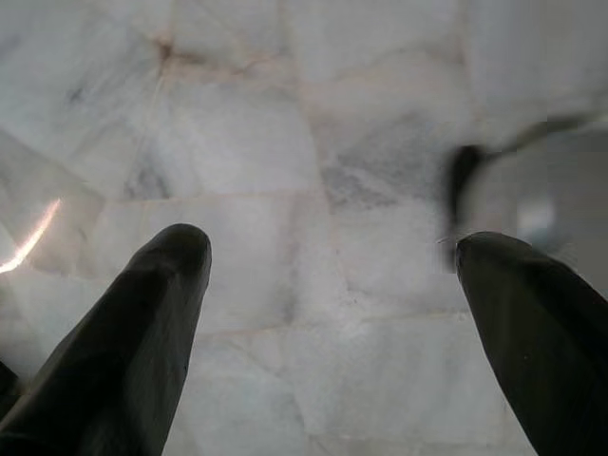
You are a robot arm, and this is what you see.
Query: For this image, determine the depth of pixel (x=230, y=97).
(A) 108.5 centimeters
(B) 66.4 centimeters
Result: B
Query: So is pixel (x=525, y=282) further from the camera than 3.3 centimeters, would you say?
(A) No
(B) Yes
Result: B
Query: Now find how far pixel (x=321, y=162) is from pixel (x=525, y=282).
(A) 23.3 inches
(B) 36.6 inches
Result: A
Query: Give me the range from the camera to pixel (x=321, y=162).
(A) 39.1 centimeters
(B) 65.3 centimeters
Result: B
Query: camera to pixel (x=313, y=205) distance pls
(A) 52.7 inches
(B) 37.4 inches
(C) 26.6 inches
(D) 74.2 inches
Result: C
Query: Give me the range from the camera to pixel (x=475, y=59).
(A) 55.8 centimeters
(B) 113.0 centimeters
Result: A
